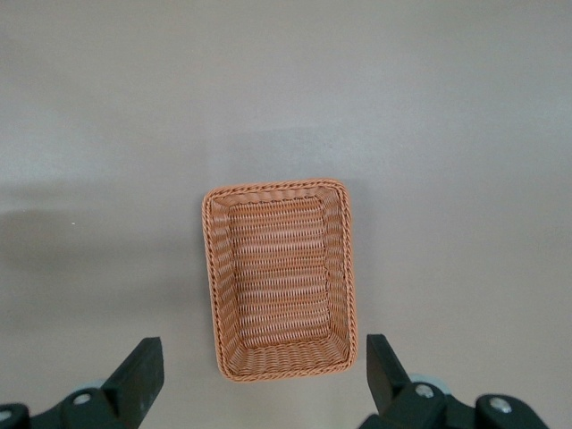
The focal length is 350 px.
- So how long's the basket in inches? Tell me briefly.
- The length of the basket is about 13 inches.
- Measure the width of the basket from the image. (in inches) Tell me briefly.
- The true width of the basket is 9 inches.
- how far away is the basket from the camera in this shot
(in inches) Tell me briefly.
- The basket lies at roughly 25 inches from the camera.
